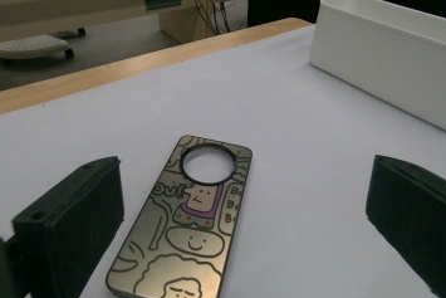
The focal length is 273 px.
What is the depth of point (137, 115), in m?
0.325
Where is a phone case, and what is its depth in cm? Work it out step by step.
Position in the image: (185, 226)
Endpoints: (139, 211), (232, 234)
Size in pixels = √((232 - 139)² + (234 - 211)²) = 96 px
Actual size ≈ 7.6 cm
Distance = focal length · actual size / size in pixels = 273 · 7.6 / 96 = 21.6 cm
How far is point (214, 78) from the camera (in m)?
0.395
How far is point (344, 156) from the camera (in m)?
0.290
